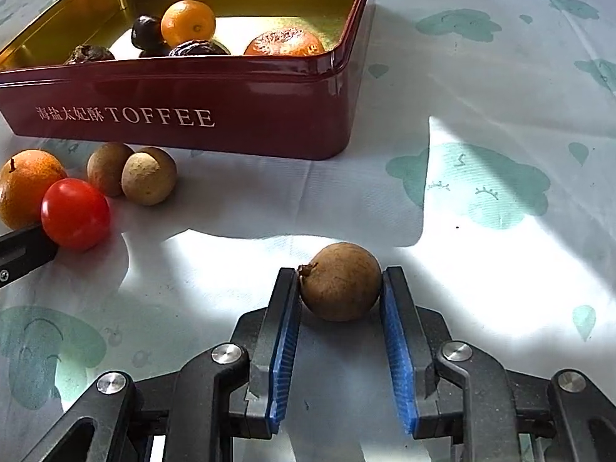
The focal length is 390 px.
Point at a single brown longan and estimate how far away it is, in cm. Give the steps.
Pixel: (340, 282)
Opposite edges: (300, 282), (381, 282)
Span in pixels = 381 − 300 = 81 px
Actual span ≈ 2.4 cm
Depth = focal length × actual span ÷ span in pixels = 390 × 2.4 ÷ 81 = 11.6 cm
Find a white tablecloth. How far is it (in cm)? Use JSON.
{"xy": [560, 107], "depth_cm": 19.0}
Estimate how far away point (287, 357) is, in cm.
8.6
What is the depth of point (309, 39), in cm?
17.6
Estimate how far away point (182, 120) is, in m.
0.160
